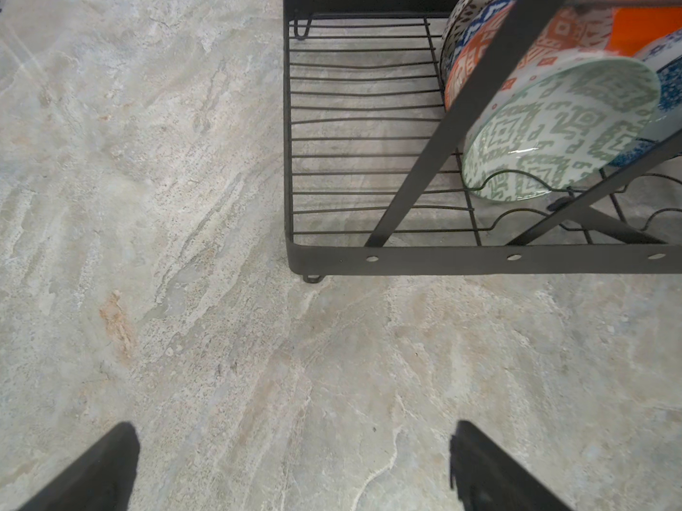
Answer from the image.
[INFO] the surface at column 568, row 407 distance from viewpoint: 10.4 in
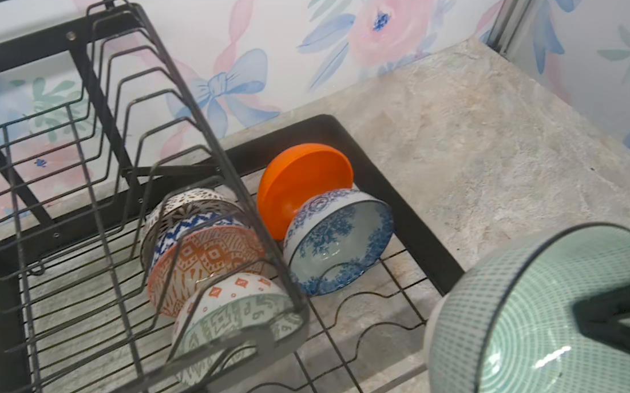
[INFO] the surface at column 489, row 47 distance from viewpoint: 28.9 in
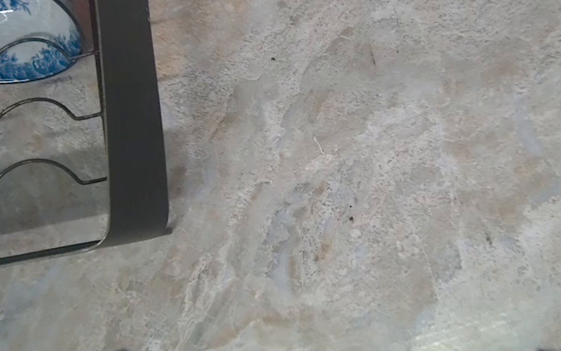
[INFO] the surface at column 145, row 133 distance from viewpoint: 9.3 in
